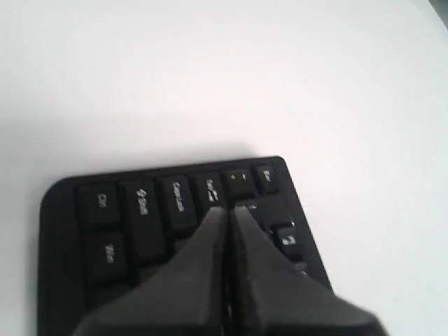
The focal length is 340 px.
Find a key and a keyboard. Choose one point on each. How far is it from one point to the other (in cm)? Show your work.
Key: pixel (143, 227), depth: about 16.8 cm
Keyboard: pixel (113, 227), depth: about 16.5 cm
Difference in the image plane: about 1.4 cm
Depth difference = 16.8 - 16.5 = 0.3 cm
Straight-line distance = sqrt(difference in the image plane^2 + depth difference^2) = sqrt(1.4^2 + 0.3^2) = 1.4 cm
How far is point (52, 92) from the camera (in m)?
0.201
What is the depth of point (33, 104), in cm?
19.3
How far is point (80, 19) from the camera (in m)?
0.231
